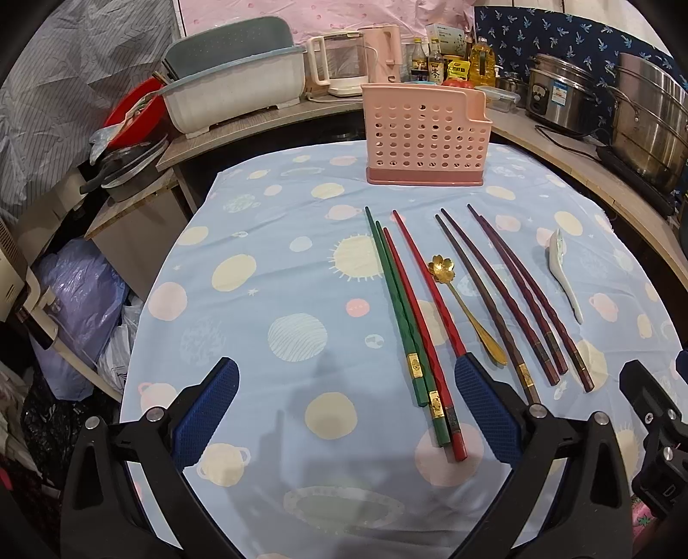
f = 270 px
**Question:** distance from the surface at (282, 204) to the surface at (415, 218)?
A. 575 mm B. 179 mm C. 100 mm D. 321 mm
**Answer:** B.

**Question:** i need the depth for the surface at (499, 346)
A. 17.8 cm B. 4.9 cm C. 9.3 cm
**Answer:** A.

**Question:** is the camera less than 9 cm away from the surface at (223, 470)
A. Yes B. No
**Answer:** B.

